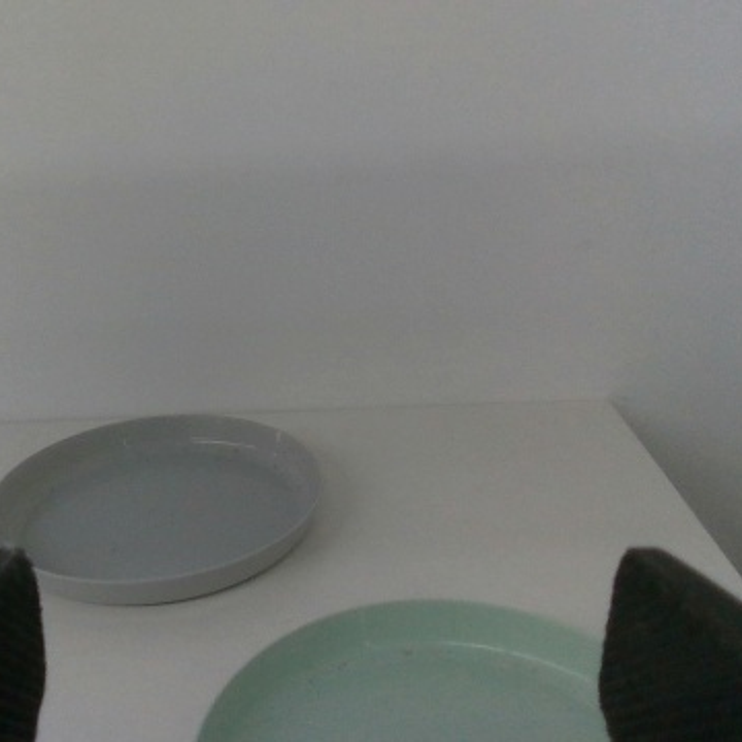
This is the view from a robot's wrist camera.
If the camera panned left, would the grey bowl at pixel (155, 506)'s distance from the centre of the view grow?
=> No
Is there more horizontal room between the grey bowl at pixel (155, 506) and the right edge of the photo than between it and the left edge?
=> Yes
